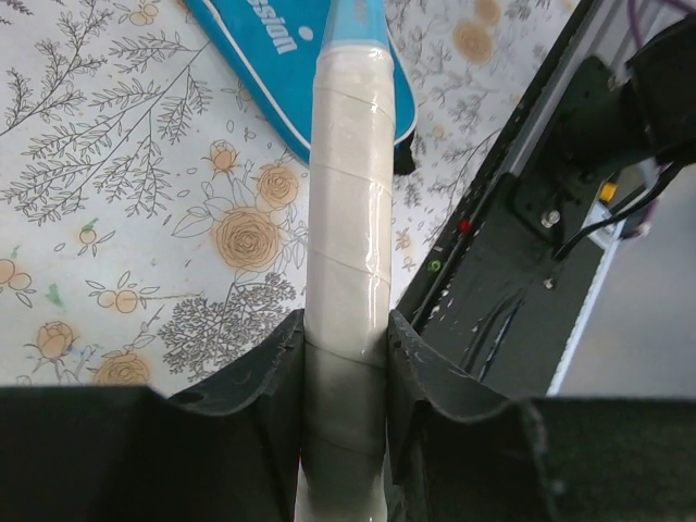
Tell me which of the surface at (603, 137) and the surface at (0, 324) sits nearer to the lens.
The surface at (0, 324)

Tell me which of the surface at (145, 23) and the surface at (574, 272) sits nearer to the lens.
The surface at (145, 23)

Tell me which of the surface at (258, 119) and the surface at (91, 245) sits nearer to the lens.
The surface at (91, 245)

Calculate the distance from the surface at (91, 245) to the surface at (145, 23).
144 mm

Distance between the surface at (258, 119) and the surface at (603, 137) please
266 mm

